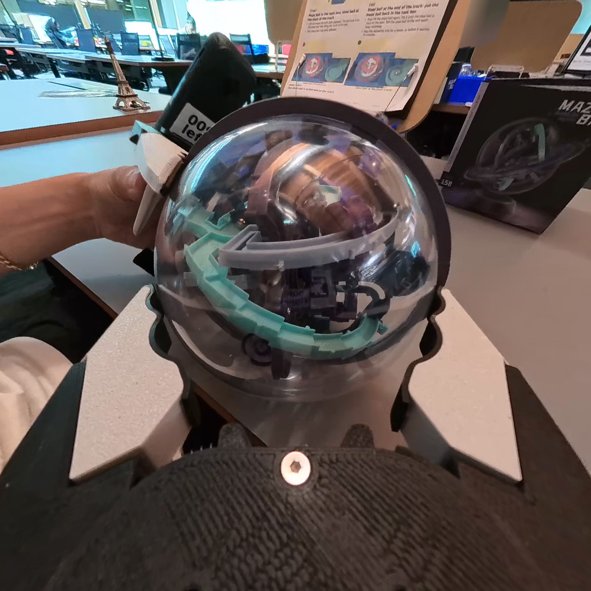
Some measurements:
Which object lies further away from the lens, the spot at pixel x=509, y=384 or the spot at pixel x=306, y=396?

spot at pixel x=306, y=396

Which object lies further away from the lens, the spot at pixel x=585, y=59 or the spot at pixel x=19, y=319?

spot at pixel x=585, y=59

Which object lies further away from the lens, the spot at pixel x=141, y=372 or the spot at pixel x=482, y=100?

spot at pixel x=482, y=100

Taking 140mm as the threshold, is the spot at pixel x=112, y=396 beyond it from the camera? (Y/N)

N

Estimate the true distance between the spot at pixel x=585, y=59 and the spot at pixel x=141, y=372. Use millimeters. Leave out the unit.

2902

Checking: how far is the spot at pixel x=112, y=396 from the spot at pixel x=482, y=100? Use millimeters. Leave out the unit.

519

